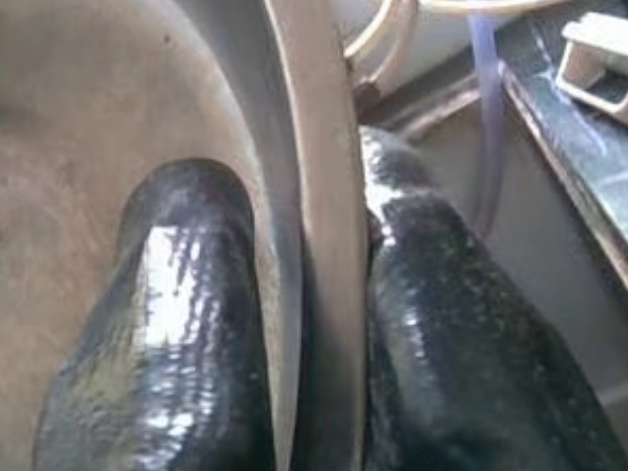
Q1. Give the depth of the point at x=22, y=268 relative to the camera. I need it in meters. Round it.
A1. around 0.15 m

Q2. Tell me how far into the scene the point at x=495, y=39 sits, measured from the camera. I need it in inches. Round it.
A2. around 18 in

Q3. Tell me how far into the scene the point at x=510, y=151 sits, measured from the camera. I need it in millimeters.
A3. around 475 mm

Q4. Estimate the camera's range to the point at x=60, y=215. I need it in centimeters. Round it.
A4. around 15 cm

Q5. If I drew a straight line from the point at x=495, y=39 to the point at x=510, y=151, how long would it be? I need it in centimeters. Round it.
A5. around 6 cm

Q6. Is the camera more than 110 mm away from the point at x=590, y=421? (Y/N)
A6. N

